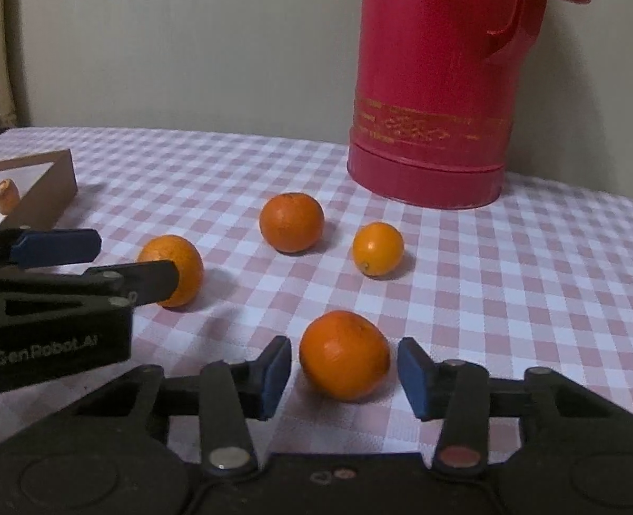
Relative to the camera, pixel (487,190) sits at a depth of 0.316 meters.
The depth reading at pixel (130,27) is 0.458 meters.
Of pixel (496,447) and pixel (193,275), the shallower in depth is pixel (496,447).
